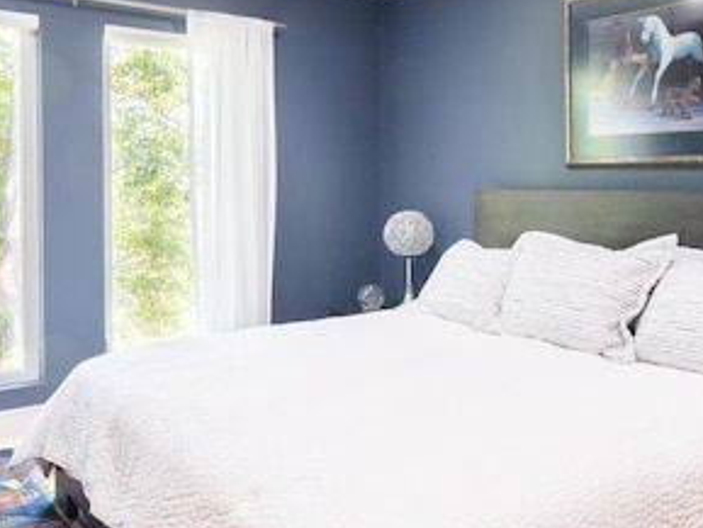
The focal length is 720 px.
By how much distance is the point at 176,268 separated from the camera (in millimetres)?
4235

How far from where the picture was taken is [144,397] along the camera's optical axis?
2.27m

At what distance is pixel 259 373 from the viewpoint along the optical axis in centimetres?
247

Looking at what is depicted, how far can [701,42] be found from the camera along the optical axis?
294 cm

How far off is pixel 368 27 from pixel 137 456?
11.4 ft

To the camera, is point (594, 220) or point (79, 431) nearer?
point (79, 431)

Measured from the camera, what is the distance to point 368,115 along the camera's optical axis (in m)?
4.79

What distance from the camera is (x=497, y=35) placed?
13.0ft

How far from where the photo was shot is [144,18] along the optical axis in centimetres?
391

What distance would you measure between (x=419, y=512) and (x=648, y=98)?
95.8 inches

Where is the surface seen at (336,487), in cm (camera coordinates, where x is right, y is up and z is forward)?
(-3, -47, 161)

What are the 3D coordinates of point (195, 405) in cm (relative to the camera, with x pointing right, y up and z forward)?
(-44, -40, 216)

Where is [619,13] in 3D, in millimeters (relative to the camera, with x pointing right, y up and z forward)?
(1266, 1185, 3252)

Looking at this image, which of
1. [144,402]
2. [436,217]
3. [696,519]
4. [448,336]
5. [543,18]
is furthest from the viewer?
[436,217]

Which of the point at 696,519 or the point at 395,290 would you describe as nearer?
the point at 696,519

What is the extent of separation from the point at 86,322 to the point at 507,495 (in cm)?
297

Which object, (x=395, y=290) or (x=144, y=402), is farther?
(x=395, y=290)

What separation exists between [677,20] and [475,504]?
2465 mm

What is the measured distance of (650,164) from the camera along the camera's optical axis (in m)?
3.22

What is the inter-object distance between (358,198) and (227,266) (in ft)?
3.67

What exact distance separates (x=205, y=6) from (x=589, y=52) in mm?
2144

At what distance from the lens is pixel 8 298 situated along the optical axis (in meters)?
3.86

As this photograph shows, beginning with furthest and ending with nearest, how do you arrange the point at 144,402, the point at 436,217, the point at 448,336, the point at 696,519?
the point at 436,217, the point at 448,336, the point at 144,402, the point at 696,519
